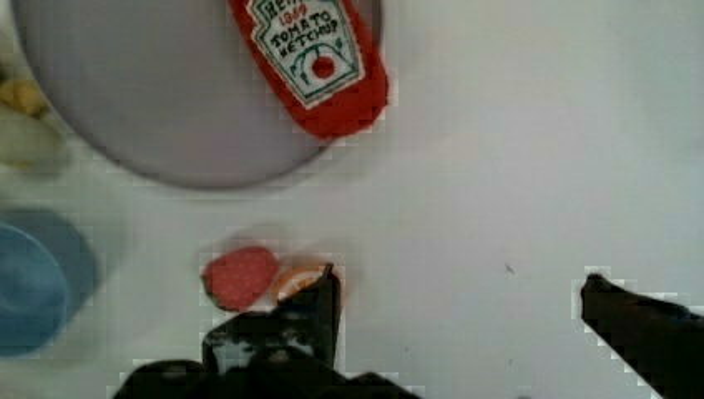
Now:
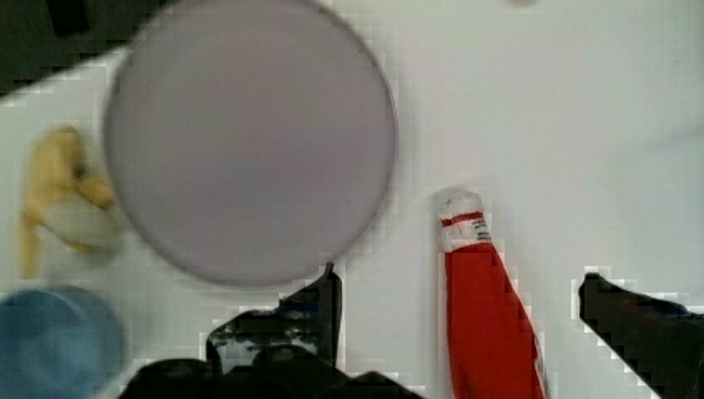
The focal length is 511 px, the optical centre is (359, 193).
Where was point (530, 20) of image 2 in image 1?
[525, 120]
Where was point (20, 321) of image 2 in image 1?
out of view
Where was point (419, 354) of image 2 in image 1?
out of view
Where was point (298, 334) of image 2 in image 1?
on the gripper
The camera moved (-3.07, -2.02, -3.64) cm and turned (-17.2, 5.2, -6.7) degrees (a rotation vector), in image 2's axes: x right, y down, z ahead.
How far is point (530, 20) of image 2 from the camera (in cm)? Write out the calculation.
Match in image 1: (525, 120)
Lens distortion: small
Without the rotation = (525, 120) rotated by (17.2, -5.2, 6.7) degrees = (504, -25)
Parallax in y = -25 - 20 = -45 px
Pixels from centre = -25 - 193 = -218 px
Depth = (focal length * move down - pixels from centre * move ahead) / parallax = (511 * (-2.02) - (-218) * (-3.64)) / (-45) = (-1032.22 - 793.52) / (-45) = -1825.74 / (-45) = 40.6 cm
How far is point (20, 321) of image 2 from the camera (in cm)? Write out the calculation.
Match in image 1: out of view, so can't triangulate
Depth ≈ 38.4 cm
